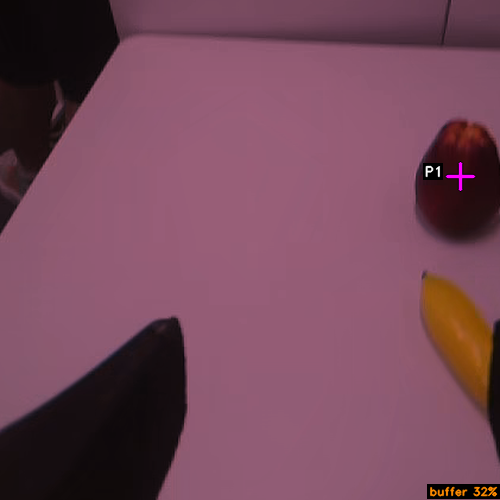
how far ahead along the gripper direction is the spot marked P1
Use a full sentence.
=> Moving straight along its axis, the tool tip reaches the level of the spot marked P1 after 320 mm.
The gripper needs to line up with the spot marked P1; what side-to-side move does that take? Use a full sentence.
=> Taken left-right from the claw, the spot marked P1 is located 98 mm right.
